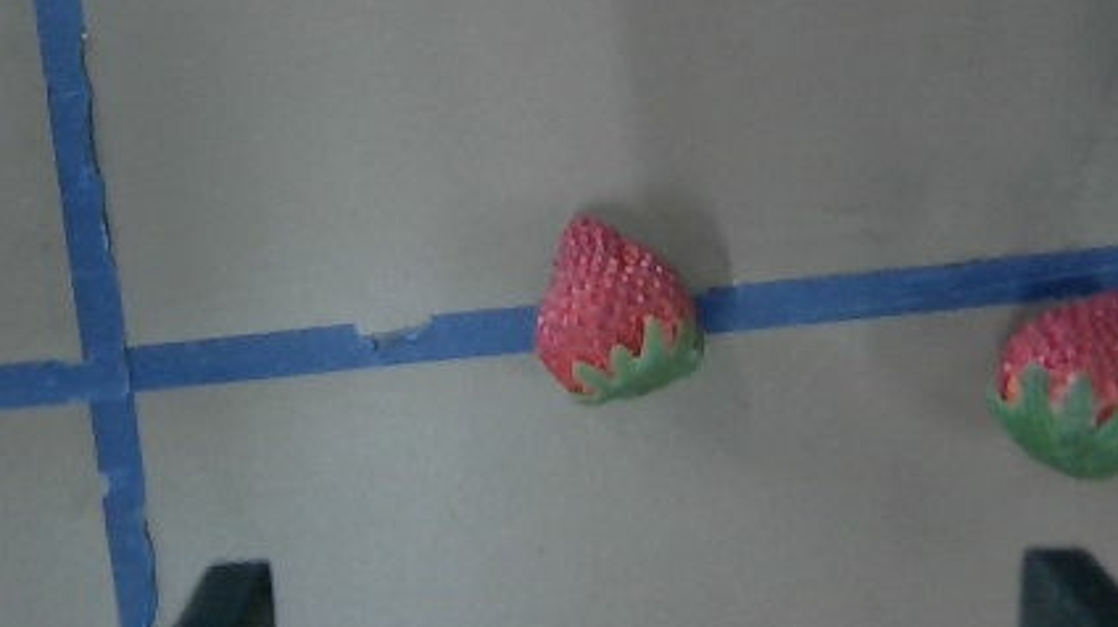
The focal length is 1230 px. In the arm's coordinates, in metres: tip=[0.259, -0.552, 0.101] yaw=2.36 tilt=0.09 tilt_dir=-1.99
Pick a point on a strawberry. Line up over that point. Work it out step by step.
Strawberry: at (615, 312)
Going straight down, the gripper lands at: (625, 406)
Offset right in the image ≈ -0.002 m
Offset up in the image ≈ 0.025 m
Image right, in the arm's axes = (cos(yaw), sin(yaw)) = (cos(2.36), sin(2.36)) = (-0.710, 0.704)
Image up, in the arm's axes = (-sin(yaw), cos(yaw)) = (-0.704, -0.710)
Move = offset right * image right + offset up * image up = -0.002 * (-0.710, 0.704) + 0.025 * (-0.704, -0.710) = (-0.016, -0.019) m
Target = tip + move = (0.259, -0.552) + (-0.016, -0.019) = (0.243, -0.571) m
Distance to move = sqrt((-0.016)^2 + (-0.019)^2) = 0.025 m
Lined up before moving (within 0.02 m)? 0.025 >= 0.02, so no
